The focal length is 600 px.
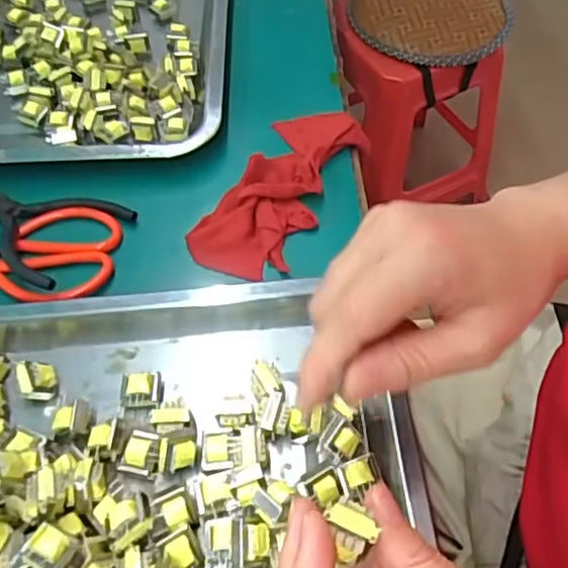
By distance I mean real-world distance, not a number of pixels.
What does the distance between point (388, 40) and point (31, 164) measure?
0.702 meters

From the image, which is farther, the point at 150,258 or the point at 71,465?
the point at 150,258

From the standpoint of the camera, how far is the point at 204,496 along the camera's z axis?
31.6cm

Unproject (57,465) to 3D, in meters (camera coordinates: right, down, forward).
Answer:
(-0.109, 0.085, 0.321)

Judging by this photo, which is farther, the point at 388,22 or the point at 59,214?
the point at 388,22

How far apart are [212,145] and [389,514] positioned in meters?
0.291

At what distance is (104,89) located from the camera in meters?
0.464

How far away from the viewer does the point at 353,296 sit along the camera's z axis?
0.757 ft

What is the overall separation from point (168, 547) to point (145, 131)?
28.3 cm

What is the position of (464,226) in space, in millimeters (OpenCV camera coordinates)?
(71, -23, 231)

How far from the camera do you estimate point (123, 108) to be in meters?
0.461

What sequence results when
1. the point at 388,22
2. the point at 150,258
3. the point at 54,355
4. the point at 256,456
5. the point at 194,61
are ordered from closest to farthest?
the point at 256,456
the point at 54,355
the point at 150,258
the point at 194,61
the point at 388,22

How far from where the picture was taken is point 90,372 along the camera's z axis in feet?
1.196

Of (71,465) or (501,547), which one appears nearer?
(71,465)

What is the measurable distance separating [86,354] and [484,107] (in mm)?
919

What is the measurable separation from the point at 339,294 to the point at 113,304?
0.174m

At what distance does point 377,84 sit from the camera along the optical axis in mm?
950

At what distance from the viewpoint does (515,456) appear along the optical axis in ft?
1.314

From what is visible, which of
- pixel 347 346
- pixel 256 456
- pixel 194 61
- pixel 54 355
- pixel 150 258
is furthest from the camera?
pixel 194 61

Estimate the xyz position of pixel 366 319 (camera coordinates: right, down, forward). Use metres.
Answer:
(0.031, 0.012, 0.227)

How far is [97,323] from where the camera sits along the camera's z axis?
1.223ft

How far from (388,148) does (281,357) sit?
2.590ft

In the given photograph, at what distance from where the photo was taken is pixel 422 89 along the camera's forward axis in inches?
37.87
